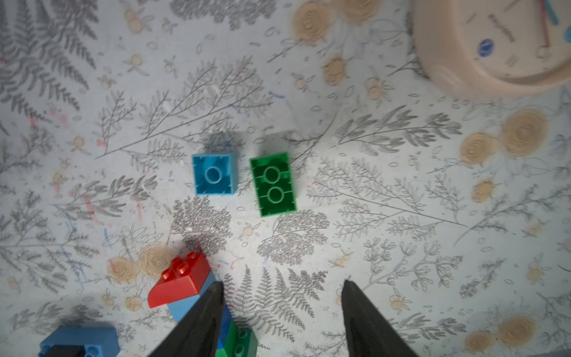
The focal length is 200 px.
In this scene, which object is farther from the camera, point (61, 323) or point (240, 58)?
point (61, 323)

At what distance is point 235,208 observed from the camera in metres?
0.193

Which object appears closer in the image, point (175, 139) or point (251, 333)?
point (175, 139)

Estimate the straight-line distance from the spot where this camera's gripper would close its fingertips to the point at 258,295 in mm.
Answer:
136

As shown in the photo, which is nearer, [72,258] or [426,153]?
[426,153]

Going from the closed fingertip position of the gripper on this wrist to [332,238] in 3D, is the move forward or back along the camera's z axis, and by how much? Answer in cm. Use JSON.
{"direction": "forward", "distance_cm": 10.2}

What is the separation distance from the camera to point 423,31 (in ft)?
0.491

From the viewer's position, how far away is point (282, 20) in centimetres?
16.0

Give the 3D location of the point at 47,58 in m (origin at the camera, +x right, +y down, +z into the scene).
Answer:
(-0.197, -0.094, 0.167)

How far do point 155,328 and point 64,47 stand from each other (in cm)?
26.6

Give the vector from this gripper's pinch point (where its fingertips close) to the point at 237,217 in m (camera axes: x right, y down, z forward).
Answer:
(-0.044, -0.016, 0.099)

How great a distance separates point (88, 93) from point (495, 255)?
16.05 inches

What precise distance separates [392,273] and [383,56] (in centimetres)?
19.1

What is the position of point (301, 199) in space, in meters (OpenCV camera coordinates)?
(0.018, 0.019, 0.190)

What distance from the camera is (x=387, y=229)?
0.195 meters

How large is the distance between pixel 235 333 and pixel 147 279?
0.354 ft

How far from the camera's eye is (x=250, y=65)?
167mm

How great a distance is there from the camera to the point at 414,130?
17.6cm

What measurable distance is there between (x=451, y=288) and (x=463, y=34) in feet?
0.712

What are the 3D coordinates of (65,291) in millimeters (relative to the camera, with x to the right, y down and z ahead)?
(-232, 113, 213)

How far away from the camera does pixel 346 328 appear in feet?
0.290

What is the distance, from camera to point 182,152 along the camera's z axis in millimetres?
182

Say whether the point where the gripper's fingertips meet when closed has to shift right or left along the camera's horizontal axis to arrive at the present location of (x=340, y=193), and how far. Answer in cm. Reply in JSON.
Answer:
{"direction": "right", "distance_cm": 5.4}

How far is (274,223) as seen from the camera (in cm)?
19.5

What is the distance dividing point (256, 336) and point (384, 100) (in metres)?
0.259
